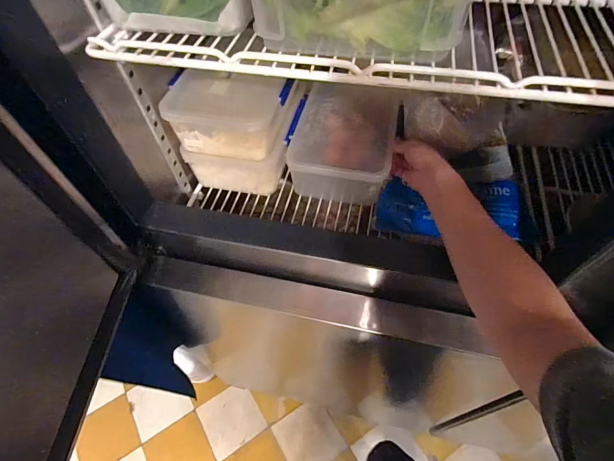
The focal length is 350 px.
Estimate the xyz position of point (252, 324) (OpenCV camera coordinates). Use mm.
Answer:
(-211, 361, 1336)

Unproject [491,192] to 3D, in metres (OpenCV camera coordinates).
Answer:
(0.286, -0.059, 0.538)

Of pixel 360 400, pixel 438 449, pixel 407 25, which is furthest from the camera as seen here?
pixel 360 400

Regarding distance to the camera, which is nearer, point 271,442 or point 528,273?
point 528,273

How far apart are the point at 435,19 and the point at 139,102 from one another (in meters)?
0.37

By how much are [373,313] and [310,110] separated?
663mm

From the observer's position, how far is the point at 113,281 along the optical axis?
0.43 meters

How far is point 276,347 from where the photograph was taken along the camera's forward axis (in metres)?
1.35

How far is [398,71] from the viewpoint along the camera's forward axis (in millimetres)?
307

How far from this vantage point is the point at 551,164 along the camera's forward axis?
0.62m

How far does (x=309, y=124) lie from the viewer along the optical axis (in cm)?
57.8

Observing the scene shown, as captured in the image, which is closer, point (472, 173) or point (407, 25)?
point (407, 25)

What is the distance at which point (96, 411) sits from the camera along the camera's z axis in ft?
4.11

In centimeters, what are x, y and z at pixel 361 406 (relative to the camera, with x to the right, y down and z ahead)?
(20.2, 65.4, 128.9)

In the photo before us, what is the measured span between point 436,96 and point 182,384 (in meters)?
0.87

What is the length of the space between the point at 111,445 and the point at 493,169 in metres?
1.45

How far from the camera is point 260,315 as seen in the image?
1.34 meters

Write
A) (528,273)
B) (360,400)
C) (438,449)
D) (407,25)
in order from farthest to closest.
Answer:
(360,400) → (438,449) → (528,273) → (407,25)

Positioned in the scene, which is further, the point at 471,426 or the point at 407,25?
the point at 471,426

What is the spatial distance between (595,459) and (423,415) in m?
1.10

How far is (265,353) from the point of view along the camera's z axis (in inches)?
52.91

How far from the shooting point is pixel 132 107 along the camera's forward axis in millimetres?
452

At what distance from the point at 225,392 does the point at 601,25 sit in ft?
4.43
